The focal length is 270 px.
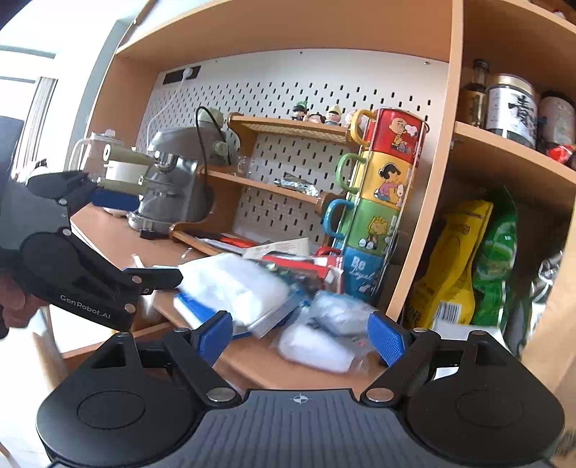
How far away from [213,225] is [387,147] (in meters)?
0.429

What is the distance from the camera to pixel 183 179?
0.557m

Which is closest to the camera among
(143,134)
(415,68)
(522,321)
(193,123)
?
(522,321)

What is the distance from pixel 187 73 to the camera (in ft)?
2.361

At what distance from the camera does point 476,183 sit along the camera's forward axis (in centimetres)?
37.7

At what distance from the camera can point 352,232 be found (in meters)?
0.396

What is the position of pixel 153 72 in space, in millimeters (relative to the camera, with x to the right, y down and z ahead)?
(-594, -735, 795)

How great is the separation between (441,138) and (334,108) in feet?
0.991

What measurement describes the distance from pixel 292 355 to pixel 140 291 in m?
0.157

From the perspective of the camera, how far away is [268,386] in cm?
21.3

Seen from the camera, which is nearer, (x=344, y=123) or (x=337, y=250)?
(x=337, y=250)

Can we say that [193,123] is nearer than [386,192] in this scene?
No

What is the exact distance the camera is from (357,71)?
1.652ft

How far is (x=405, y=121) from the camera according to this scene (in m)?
0.344

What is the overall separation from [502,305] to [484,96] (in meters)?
0.303

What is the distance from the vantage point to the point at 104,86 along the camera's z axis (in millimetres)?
655

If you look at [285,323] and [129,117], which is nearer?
[285,323]

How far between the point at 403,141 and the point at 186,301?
35.7 cm

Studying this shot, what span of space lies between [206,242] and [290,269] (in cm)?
26.9

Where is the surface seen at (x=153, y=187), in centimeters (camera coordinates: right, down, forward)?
(-32.1, -14.4, 52.1)

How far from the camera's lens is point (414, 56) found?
0.439 m

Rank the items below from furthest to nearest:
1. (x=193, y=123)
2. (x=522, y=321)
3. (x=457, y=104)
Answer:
(x=193, y=123), (x=522, y=321), (x=457, y=104)

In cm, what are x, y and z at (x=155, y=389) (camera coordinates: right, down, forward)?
(-3.5, 3.4, 5.3)
